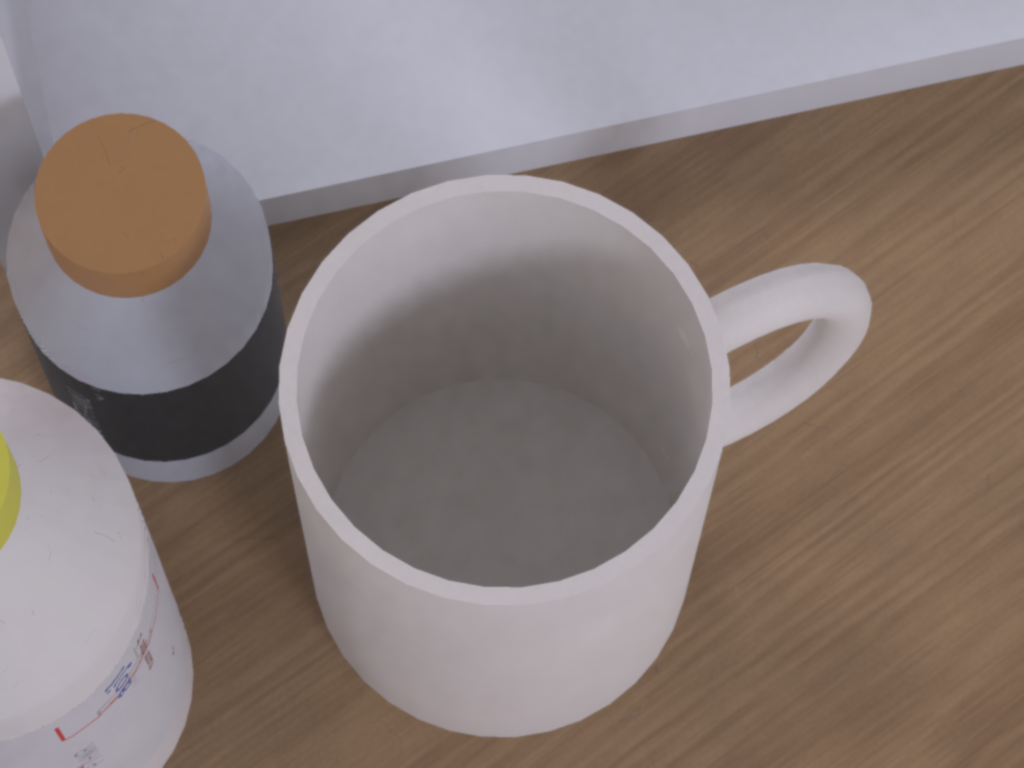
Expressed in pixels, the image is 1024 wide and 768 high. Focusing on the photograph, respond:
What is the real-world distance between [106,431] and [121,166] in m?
0.076

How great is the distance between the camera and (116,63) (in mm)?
654

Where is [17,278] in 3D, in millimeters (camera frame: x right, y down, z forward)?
(-90, -19, 579)

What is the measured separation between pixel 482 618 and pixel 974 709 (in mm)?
140

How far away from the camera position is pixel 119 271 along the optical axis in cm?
55.0

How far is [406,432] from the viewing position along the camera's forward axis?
0.642 m

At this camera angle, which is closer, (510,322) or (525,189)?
(525,189)

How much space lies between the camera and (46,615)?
51.5 cm

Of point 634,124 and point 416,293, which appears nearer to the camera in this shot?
point 416,293

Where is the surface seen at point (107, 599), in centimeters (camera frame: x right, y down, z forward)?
(-6.7, 3.6, 52.4)

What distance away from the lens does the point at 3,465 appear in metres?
0.489

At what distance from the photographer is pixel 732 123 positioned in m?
0.665

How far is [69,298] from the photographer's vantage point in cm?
56.7

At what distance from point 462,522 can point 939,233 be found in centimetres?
11.8

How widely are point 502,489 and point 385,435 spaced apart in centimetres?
2.6

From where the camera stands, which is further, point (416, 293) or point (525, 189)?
point (416, 293)

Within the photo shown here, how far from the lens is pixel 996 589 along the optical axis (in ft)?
2.090

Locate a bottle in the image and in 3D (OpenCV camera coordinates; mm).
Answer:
[151, 295], at (-64, -16, 564)
